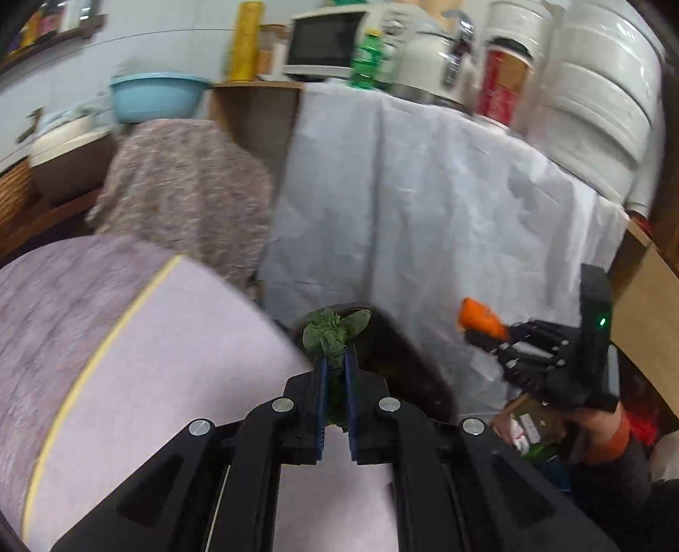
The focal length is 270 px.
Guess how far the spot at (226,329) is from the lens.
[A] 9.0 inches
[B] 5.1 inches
[A]
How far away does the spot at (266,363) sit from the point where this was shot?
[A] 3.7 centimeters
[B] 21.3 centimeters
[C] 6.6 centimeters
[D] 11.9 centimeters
[B]
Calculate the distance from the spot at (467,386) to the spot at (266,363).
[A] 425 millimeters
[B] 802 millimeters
[A]
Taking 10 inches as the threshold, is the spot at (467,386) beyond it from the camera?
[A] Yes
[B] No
[A]
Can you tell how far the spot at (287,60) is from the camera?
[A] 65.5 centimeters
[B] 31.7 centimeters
[A]
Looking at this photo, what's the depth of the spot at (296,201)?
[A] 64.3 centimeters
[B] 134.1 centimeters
[A]
